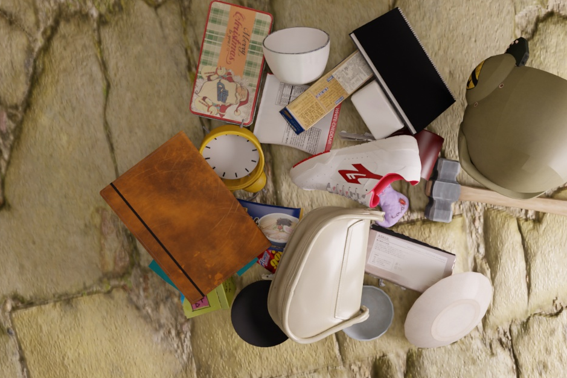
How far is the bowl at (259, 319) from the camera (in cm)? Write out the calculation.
Endpoints: (250, 283), (268, 347)
True span ≈ 12.2 cm
Apparent span = √((268 − 250)² + (347 − 283)²) = 66 px
Focal length ≈ 550 px
Depth = focal length × true span ÷ apparent span = 550 × 12.2 ÷ 66 = 101.7 cm
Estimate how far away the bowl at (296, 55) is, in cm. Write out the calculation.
Endpoints: (262, 50), (329, 50)
True span ≈ 11.6 cm
Apparent span = 329 − 262 = 67 px
Depth = focal length × true span ÷ apparent span = 550 × 11.6 ÷ 67 = 95.2 cm
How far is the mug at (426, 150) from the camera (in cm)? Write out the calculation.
Endpoints: (397, 130), (430, 177)
True span ≈ 10.6 cm
Apparent span = √((430 − 397)² + (177 − 130)²) = 57 px
Depth = focal length × true span ÷ apparent span = 550 × 10.6 ÷ 57 = 102.3 cm
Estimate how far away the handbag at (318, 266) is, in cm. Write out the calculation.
Endpoints: (324, 206), (323, 338)
True span ≈ 23.1 cm
Apparent span = √((324 − 323)² + (338 − 206)²) = 132 px
Depth = focal length × true span ÷ apparent span = 550 × 23.1 ÷ 132 = 96.2 cm
